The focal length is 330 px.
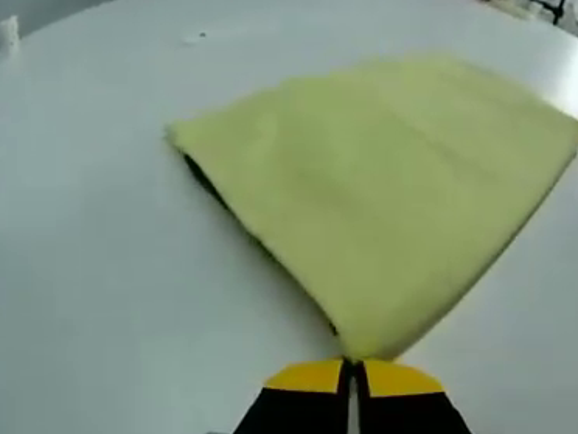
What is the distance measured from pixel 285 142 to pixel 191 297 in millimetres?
119

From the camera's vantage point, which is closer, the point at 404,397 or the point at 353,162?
the point at 404,397

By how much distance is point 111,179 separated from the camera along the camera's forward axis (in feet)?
0.675

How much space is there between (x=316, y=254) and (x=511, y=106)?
11.62 inches

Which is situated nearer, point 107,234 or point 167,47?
point 107,234

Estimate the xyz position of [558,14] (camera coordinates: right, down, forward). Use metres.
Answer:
(1.593, -1.299, 1.242)

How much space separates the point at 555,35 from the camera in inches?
33.24

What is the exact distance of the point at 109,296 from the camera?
0.151m

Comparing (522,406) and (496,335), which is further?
(496,335)

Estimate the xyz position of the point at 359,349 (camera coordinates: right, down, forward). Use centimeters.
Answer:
(2.8, 5.6, 12.9)

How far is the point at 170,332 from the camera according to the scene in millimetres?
141

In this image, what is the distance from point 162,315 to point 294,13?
0.508 m

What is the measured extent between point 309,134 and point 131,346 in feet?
0.565

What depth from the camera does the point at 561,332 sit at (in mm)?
130

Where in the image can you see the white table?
(59,290)

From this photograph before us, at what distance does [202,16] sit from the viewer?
1.516ft

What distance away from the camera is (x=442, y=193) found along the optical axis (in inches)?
7.55

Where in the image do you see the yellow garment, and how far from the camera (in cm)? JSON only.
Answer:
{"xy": [378, 189], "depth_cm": 19.1}

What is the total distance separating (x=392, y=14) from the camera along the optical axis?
0.523 metres
